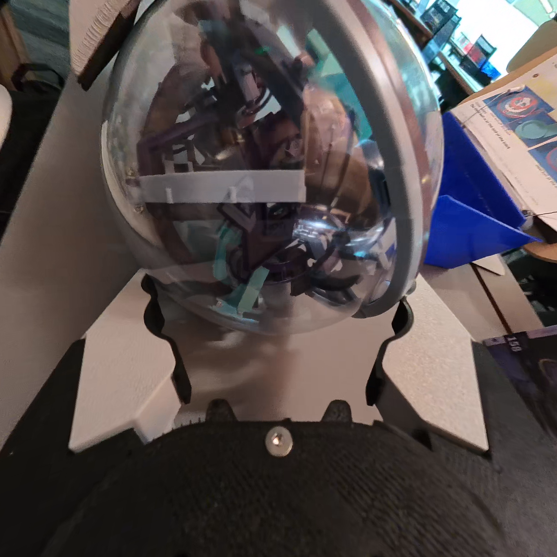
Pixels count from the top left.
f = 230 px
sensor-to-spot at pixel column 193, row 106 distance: 2.7 inches.
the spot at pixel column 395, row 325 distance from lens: 4.1 inches.
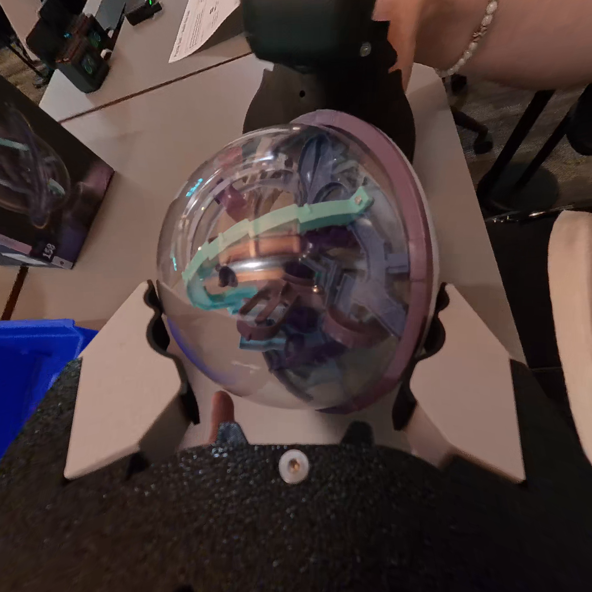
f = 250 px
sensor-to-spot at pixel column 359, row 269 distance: 3.8 inches.
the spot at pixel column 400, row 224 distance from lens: 3.8 inches.
